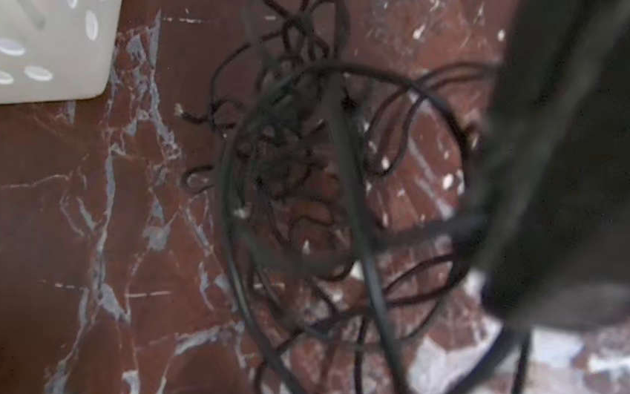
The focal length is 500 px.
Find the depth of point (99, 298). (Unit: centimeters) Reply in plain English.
14 cm or so.
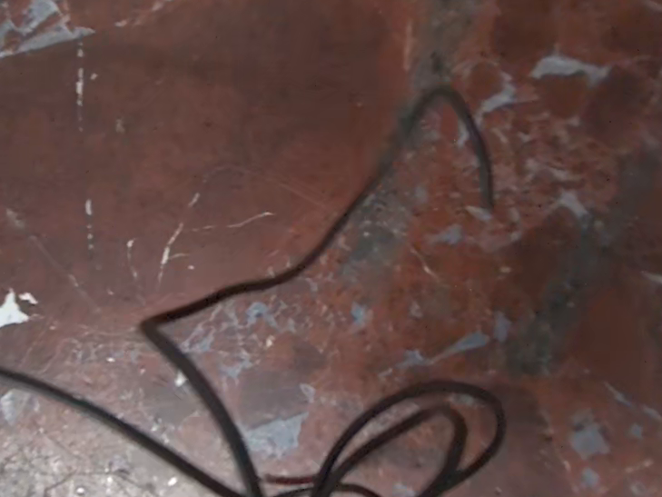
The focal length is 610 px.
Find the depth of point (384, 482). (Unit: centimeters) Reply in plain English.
15 cm or so.
